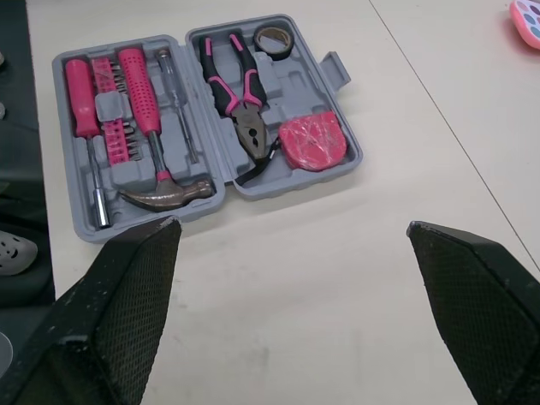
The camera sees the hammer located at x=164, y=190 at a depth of 28.1 cm.
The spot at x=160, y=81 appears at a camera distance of 33.4 cm.
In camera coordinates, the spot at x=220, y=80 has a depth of 32.8 cm.
